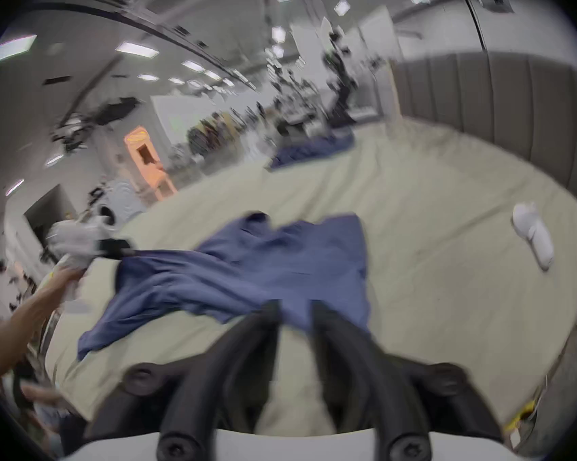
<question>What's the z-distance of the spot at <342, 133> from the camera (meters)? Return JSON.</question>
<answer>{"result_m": 0.719}</answer>
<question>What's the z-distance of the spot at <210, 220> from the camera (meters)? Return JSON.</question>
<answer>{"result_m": 0.528}</answer>
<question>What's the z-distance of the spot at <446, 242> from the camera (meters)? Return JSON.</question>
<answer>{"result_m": 0.221}</answer>
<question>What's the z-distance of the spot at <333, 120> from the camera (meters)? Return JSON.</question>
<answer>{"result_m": 2.152}</answer>
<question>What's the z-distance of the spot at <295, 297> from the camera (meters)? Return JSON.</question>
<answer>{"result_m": 0.207}</answer>
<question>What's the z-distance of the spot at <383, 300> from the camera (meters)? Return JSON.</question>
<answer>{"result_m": 0.202}</answer>
